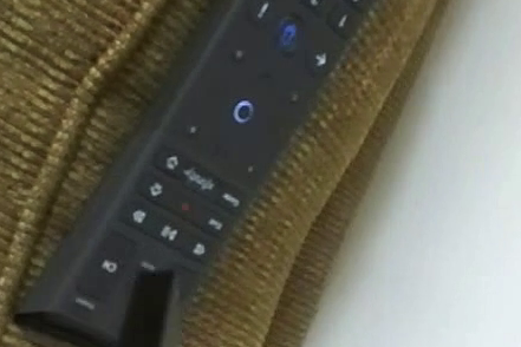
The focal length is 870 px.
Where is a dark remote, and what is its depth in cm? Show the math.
Location: (262, 52)
Endpoints: (180, 56), (294, 129)
Size in pixels = sqrt((294 - 180)^2 + (129 - 56)^2) = 135 px
Real size ≈ 4.2 cm
Distance from the camera = focal length * real size / size in pixels = 870 * 4.2 / 135 = 27.1 cm
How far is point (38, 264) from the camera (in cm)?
25.6
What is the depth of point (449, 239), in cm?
39.9
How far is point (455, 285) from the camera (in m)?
0.39
